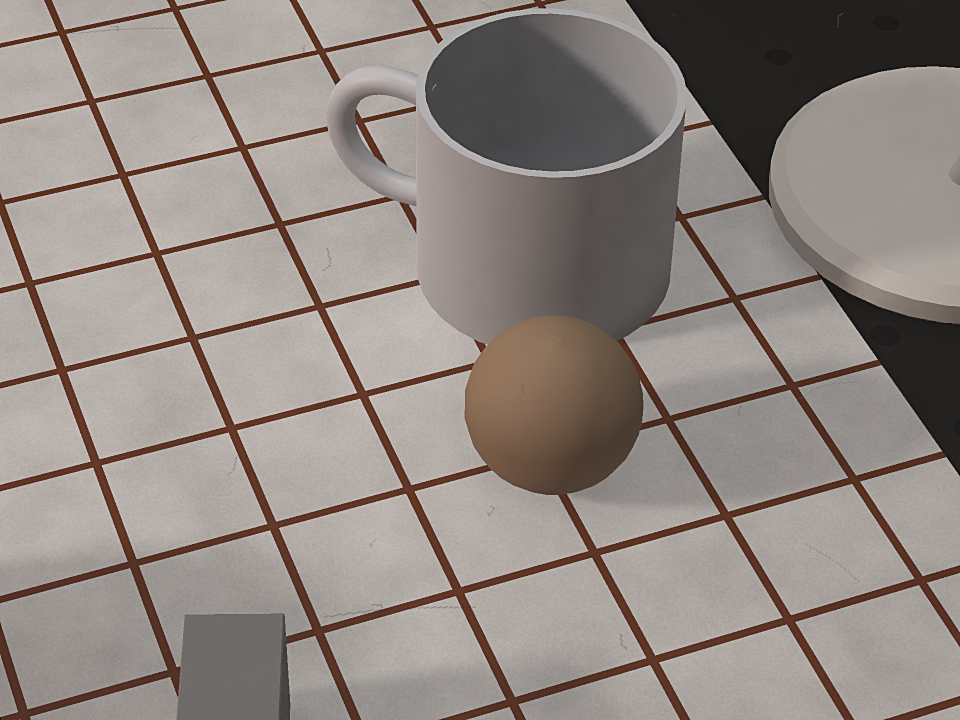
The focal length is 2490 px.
If you measured straight from the mug at column 541, row 120 to point column 854, row 171 with a ruler, what would you get? Answer in cm. Just the number. 11.3
Say the depth of point column 555, row 178. Answer in cm. Just the number. 78.9
Would the ball at column 553, row 405 be more than 190 centimeters from the camera in this shot? no
